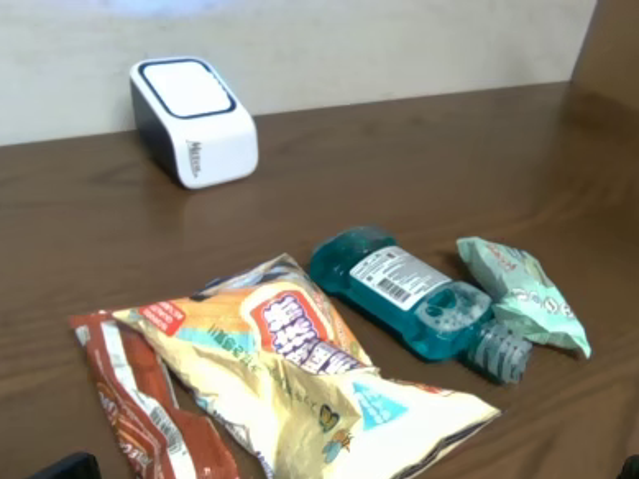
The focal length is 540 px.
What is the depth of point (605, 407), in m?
0.369
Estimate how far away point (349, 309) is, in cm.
41.3
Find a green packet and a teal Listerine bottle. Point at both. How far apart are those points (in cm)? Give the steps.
Green packet: at (534, 312), depth ≈ 37.8 cm
Teal Listerine bottle: at (427, 305), depth ≈ 36.8 cm
Gap in the image plane ≈ 7.7 cm
Depth gap = 37.8 - 36.8 = 1.0 cm
Total distance = √(gap in the image plane² + depth gap²) = √(7.7² + 1.0²) = 7.8 cm
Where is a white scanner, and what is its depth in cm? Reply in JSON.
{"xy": [194, 123], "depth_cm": 49.5}
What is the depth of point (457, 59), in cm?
82.0
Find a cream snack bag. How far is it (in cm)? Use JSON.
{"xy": [344, 428], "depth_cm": 24.7}
